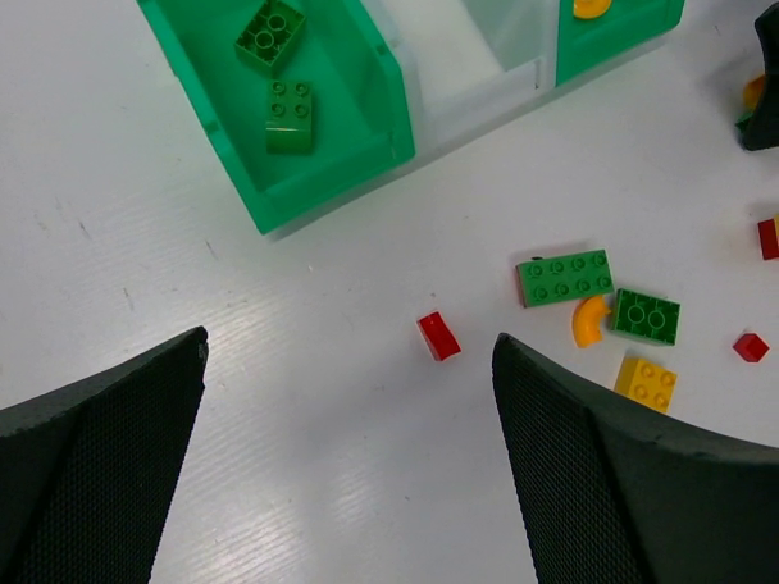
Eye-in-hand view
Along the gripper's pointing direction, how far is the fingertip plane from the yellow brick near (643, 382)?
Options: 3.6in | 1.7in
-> 3.6in
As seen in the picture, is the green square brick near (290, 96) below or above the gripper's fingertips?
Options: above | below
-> above
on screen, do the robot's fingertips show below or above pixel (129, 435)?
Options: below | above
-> above
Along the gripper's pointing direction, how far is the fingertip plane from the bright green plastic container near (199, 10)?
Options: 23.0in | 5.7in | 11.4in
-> 11.4in
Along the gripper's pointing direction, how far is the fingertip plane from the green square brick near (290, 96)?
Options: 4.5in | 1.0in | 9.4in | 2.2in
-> 9.4in
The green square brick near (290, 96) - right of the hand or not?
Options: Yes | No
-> No
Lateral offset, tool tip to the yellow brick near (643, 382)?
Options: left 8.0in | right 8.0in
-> right 8.0in
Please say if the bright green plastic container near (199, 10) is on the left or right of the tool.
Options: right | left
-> left
